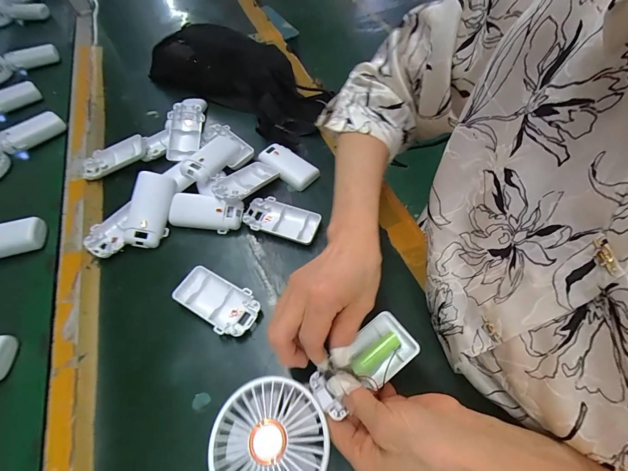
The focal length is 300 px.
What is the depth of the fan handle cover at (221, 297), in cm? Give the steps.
Edge pixels: (186, 275), (251, 326)
True size ≈ 9.1 cm
Apparent size = sqrt((251 - 186)^2 + (326 - 275)^2) = 83 px
Distance from the camera = focal length * true size / apparent size = 300 * 9.1 / 83 = 32.9 cm
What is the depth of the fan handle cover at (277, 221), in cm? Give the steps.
Edge pixels: (247, 209), (317, 232)
True size ≈ 9.5 cm
Apparent size = sqrt((317 - 247)^2 + (232 - 209)^2) = 74 px
Distance from the camera = focal length * true size / apparent size = 300 * 9.5 / 74 = 38.5 cm
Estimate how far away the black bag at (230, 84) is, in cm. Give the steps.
Edge pixels: (153, 48), (317, 130)
True size ≈ 31.3 cm
Apparent size = sqrt((317 - 153)^2 + (130 - 48)^2) = 183 px
Distance from the camera = focal length * true size / apparent size = 300 * 31.3 / 183 = 51.3 cm
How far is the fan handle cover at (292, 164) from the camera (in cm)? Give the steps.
Edge pixels: (266, 148), (311, 183)
True size ≈ 8.3 cm
Apparent size = sqrt((311 - 266)^2 + (183 - 148)^2) = 57 px
Distance from the camera = focal length * true size / apparent size = 300 * 8.3 / 57 = 43.7 cm
